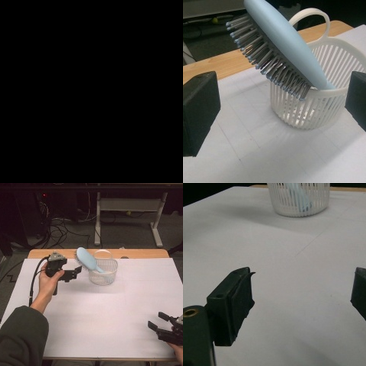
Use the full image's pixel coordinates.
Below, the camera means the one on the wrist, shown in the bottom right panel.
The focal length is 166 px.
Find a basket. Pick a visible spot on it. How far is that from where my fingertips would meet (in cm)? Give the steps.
Where the fingertips would meet: pixel (301, 284), depth ≈ 11.2 cm
Basket: pixel (299, 198), depth ≈ 30.1 cm
Ahead = object depth − fingertip depth = 30.1 − 11.2 = 18.9 cm
Right of the fingertips ≈ 1.0 cm
Down from the fingertips ≈ -14.4 cm
Distance = √(ahead² + right² + down²) = √(18.9² + 1.0² + (-14.4)²) = 23.8 cm
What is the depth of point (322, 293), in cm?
17.7
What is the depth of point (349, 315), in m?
0.153
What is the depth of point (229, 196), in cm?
54.9
